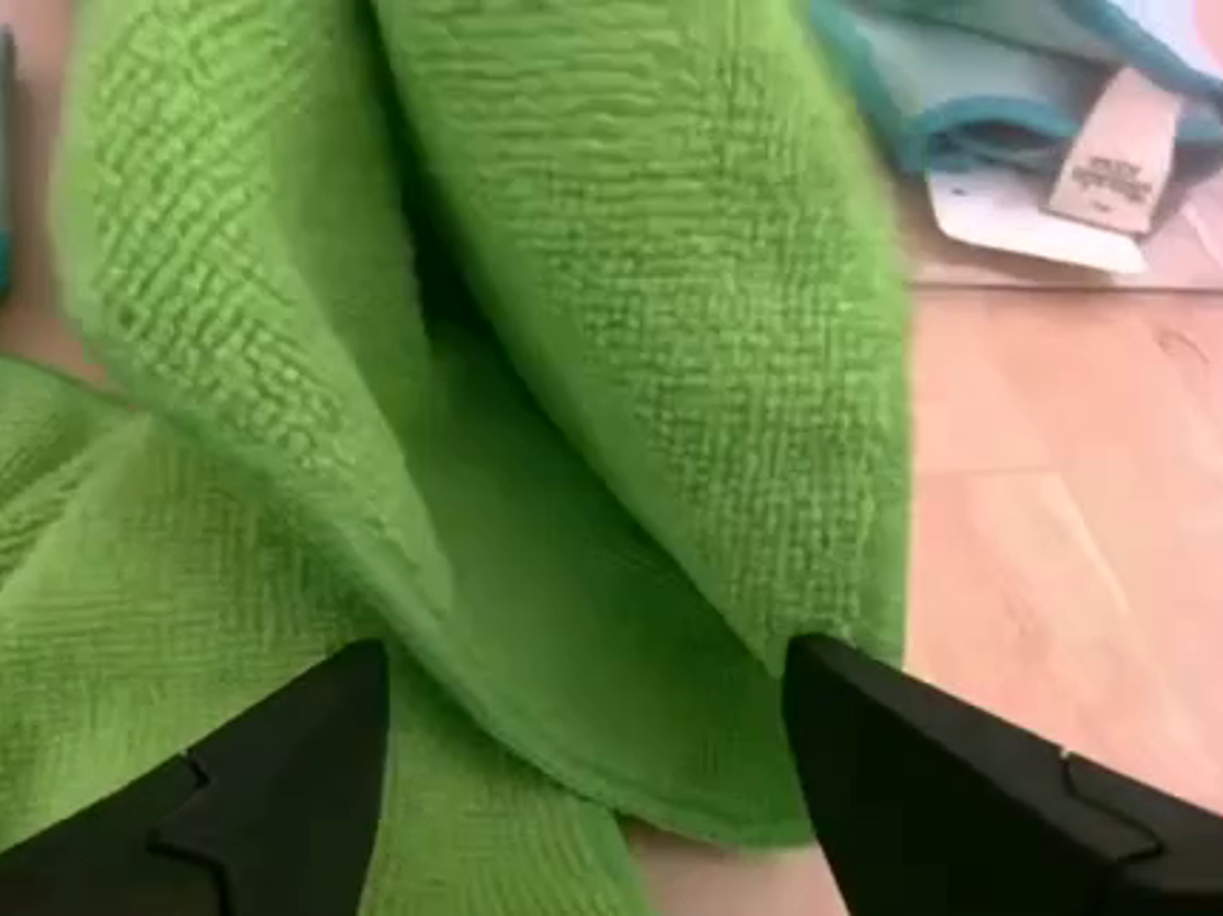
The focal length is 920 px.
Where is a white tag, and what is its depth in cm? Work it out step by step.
Location: (1122, 155)
Edges: (1079, 136), (1171, 166)
Size in pixels = sqrt((1171 - 1079)**2 + (166 - 136)**2) = 97 px
Real size ~ 2.4 cm
Depth = focal length * real size / size in pixels = 920 * 2.4 / 97 = 22.8 cm
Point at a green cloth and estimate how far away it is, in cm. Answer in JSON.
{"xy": [325, 257], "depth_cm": 10.1}
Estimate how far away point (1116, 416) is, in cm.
19.7
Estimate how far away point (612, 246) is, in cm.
9.7
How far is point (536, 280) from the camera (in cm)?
10.1
